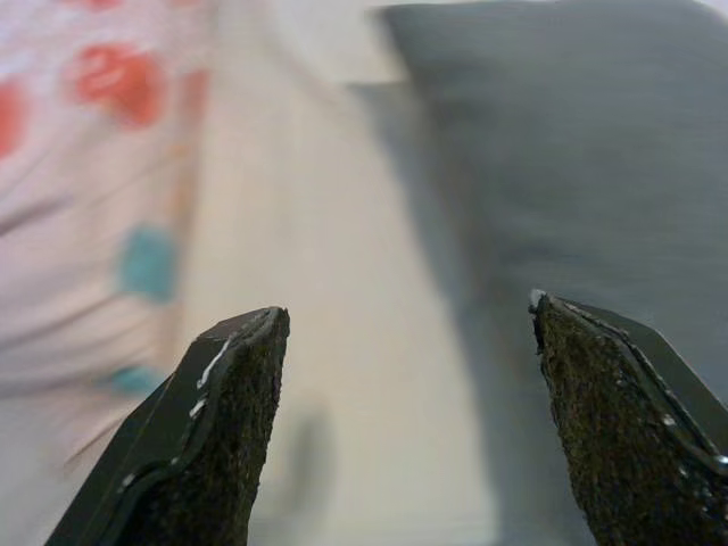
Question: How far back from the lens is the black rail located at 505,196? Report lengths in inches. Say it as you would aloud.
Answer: No black rail in view

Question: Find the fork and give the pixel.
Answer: No fork visible

